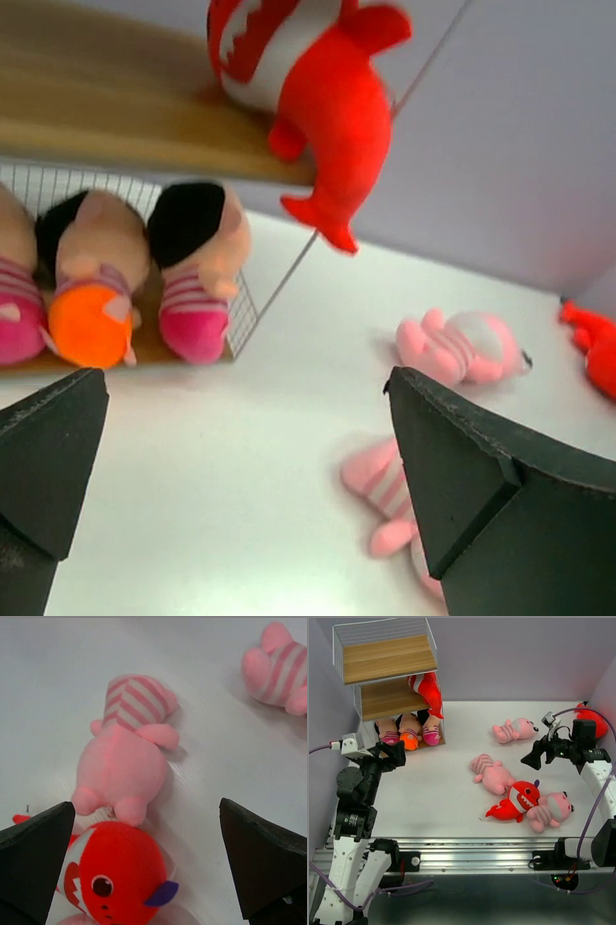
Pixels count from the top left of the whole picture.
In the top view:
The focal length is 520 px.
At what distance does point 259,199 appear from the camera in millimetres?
746

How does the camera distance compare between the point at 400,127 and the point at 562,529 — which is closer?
the point at 562,529

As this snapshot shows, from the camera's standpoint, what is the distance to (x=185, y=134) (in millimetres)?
342

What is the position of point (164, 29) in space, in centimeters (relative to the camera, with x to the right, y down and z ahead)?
(-12.1, -23.3, 42.6)

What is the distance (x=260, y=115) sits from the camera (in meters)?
0.40

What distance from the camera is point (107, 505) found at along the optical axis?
406 mm

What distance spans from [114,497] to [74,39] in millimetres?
355

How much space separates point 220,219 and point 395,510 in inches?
12.57

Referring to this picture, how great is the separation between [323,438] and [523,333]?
48.0cm

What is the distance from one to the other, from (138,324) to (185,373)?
0.223 ft

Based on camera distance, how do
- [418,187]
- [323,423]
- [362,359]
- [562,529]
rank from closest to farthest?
[562,529], [323,423], [362,359], [418,187]

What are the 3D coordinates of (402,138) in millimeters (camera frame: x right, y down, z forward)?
(126, -227, 708)

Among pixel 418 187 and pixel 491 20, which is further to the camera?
pixel 418 187

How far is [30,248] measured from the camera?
0.43 meters

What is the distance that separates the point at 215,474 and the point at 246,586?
9.8cm

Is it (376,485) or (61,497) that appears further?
(376,485)

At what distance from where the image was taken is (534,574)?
0.235 ft

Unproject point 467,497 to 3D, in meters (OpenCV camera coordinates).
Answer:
(0.028, 0.034, 0.093)

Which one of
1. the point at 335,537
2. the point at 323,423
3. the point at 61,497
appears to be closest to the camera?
the point at 61,497

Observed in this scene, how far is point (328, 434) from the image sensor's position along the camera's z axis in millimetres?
559

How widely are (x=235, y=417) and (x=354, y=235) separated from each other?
415 millimetres

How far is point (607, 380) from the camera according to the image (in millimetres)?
841

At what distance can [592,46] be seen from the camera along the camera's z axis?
648 millimetres
